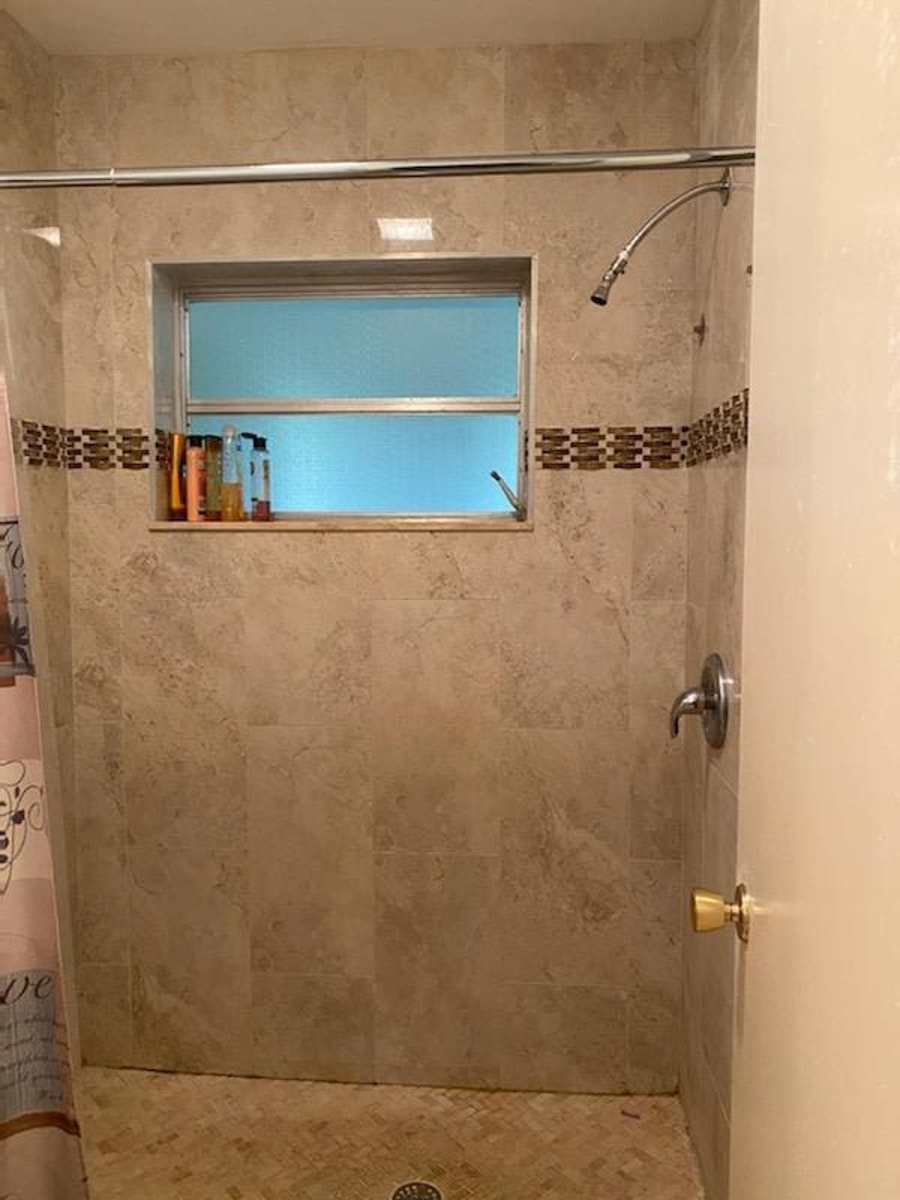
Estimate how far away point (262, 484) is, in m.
2.234
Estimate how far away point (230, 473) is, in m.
2.211
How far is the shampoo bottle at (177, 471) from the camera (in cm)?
220.1
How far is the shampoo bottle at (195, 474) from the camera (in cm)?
218.0
